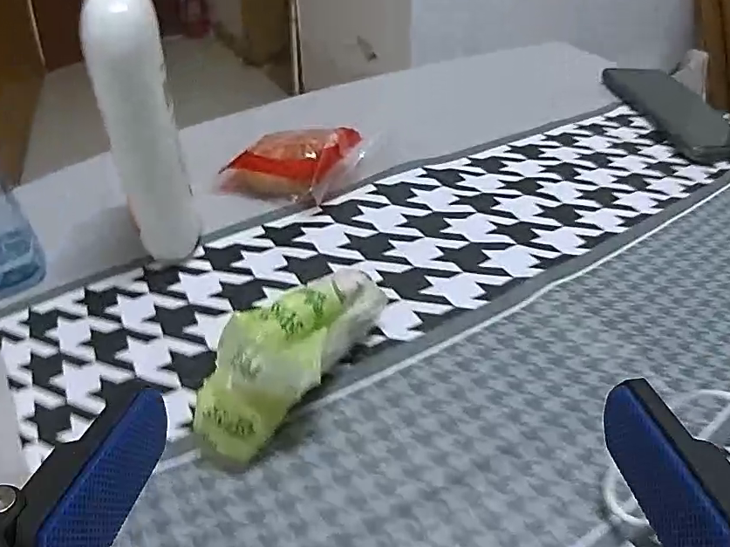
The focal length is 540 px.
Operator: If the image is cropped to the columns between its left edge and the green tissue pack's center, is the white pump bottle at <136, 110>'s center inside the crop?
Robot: yes
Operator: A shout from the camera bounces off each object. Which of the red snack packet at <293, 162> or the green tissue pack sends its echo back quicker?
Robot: the green tissue pack
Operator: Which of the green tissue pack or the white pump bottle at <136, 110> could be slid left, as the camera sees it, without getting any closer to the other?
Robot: the white pump bottle
